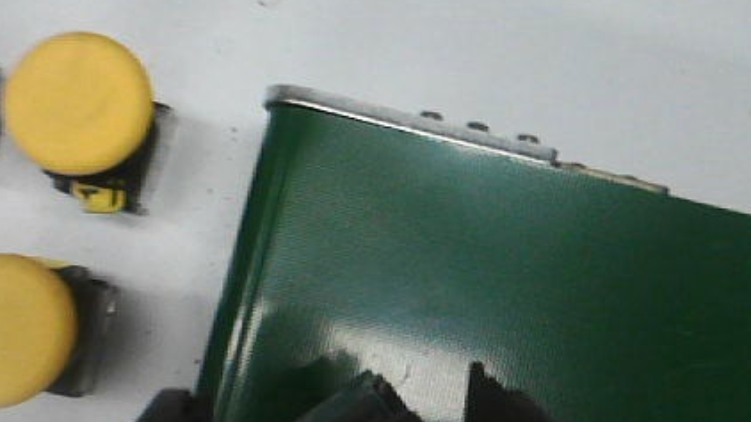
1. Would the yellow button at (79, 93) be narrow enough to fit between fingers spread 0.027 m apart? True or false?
False
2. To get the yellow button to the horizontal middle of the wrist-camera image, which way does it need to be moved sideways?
Right
